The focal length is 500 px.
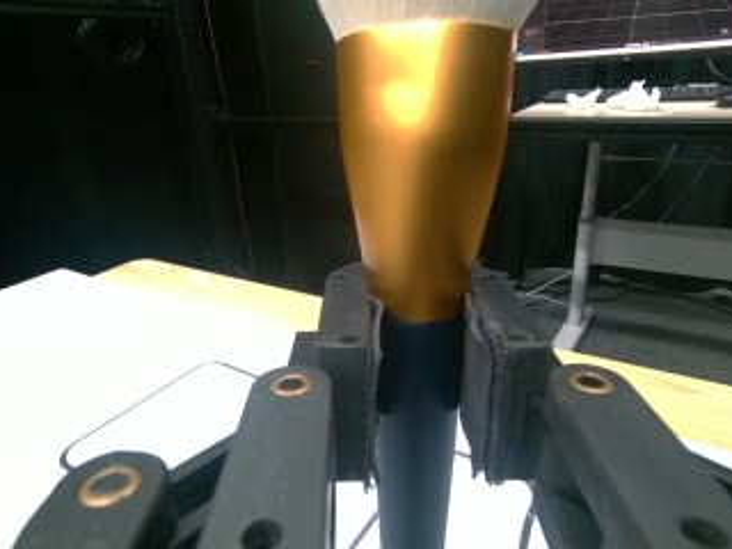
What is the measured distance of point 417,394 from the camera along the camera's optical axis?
93 mm

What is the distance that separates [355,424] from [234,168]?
4.796 feet

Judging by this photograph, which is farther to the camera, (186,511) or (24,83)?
(24,83)

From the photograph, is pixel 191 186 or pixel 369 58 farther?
pixel 191 186

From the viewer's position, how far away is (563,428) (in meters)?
0.064

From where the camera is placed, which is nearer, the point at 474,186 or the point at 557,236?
the point at 474,186

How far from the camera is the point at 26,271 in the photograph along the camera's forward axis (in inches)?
46.75

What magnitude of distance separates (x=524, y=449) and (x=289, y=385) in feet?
0.126

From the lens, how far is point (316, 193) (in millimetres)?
1510

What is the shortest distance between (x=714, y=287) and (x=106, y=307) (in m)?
2.056

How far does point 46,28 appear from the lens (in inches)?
43.75

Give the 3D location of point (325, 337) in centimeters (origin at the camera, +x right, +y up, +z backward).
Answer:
(-0.6, -1.0, -7.8)

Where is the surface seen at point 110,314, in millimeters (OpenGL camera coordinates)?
(-236, -37, -460)

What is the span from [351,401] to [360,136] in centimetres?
4.3

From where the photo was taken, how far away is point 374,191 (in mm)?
85

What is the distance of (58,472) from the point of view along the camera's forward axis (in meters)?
0.283

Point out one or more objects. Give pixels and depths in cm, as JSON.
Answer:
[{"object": "makeup brush", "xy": [419, 172], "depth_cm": 8.0}]

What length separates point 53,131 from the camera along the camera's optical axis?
1173 mm
